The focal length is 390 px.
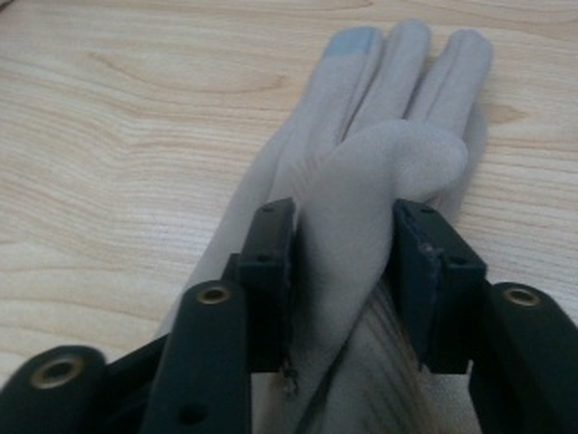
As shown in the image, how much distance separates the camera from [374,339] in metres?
0.083

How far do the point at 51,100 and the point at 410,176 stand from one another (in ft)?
0.528

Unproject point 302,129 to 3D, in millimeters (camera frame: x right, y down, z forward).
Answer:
(4, -26, 116)

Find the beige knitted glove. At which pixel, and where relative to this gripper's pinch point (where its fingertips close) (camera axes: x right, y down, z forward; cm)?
(347, 207), offset (0.0, -0.9, -2.5)

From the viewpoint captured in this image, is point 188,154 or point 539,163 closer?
point 539,163

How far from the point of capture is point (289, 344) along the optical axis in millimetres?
81

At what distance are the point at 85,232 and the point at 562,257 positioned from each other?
0.151 meters

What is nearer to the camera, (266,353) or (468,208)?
(266,353)

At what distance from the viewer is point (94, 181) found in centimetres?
14.7

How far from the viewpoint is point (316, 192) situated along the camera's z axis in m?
0.091

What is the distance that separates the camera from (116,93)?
0.565ft

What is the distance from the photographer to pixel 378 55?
0.435 feet

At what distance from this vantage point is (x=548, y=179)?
0.125 metres

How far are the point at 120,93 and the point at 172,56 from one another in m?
0.029

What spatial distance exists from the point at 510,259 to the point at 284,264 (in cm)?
7.7

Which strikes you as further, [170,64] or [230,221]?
[170,64]

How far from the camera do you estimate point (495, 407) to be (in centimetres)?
6.3

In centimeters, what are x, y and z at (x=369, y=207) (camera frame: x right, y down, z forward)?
(1.8, -0.2, 8.7)
